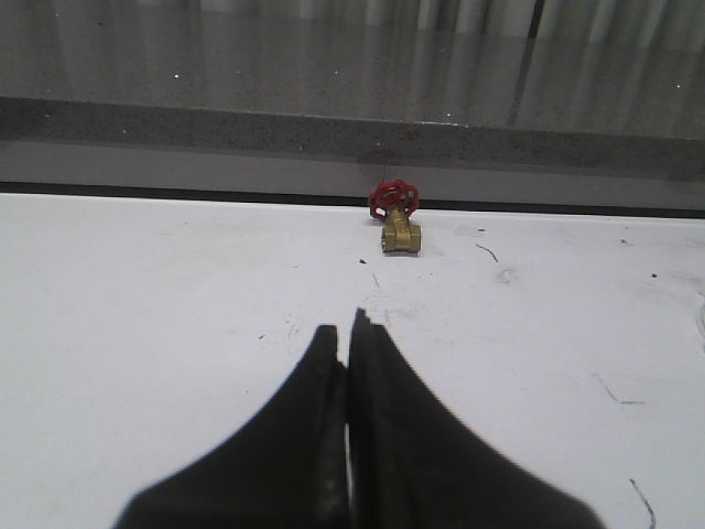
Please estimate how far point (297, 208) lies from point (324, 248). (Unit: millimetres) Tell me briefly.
That's roughly 82 mm.
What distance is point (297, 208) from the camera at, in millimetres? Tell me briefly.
560 mm.
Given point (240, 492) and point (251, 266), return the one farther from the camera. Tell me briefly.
Point (251, 266) is the farther one.
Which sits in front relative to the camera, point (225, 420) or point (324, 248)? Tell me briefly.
Looks like point (225, 420).
